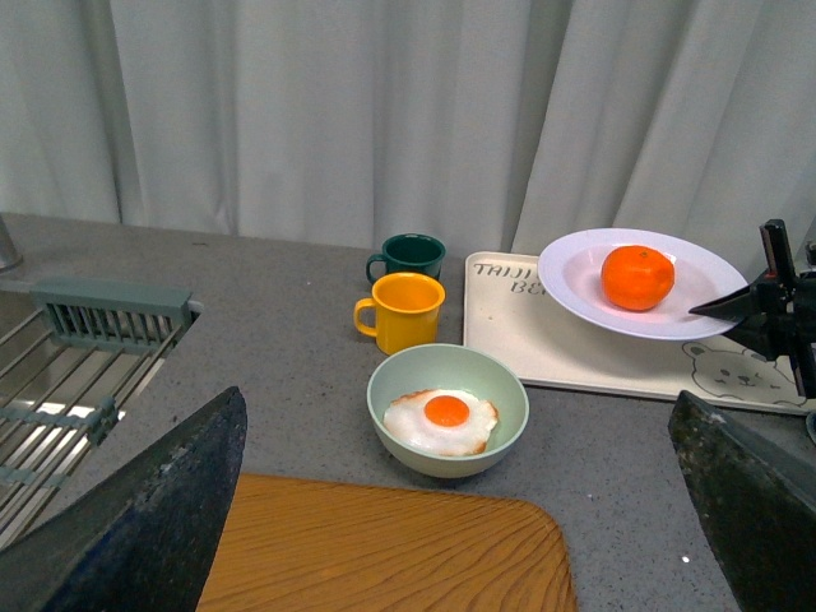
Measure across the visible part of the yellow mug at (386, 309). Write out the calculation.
Physical size ≈ 8.9 cm
Edges: (355, 302), (437, 321)
Apparent size = √((437 − 355)² + (321 − 302)²) = 84 px
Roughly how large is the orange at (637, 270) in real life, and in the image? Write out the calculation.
Physical size ≈ 7.1 cm
Edges: (637, 245), (637, 310)
Apparent size = 310 − 245 = 65 px
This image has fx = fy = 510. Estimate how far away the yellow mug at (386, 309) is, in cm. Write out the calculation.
Distance = focal length × physical size / apparent size = 510 × 8.9 / 84 = 54.0 cm
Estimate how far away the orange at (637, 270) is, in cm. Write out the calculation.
Distance = focal length × physical size / apparent size = 510 × 7.1 / 65 = 55.7 cm
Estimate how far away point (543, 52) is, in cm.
60.5
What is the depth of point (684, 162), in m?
0.629
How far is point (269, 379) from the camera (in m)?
0.517
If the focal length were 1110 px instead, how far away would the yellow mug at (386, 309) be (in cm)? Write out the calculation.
Distance = focal length × physical size / apparent size = 1110 × 8.9 / 84 = 117.6 cm
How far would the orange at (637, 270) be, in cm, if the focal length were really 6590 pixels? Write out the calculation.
Distance = focal length × physical size / apparent size = 6590 × 7.1 / 65 = 719.8 cm
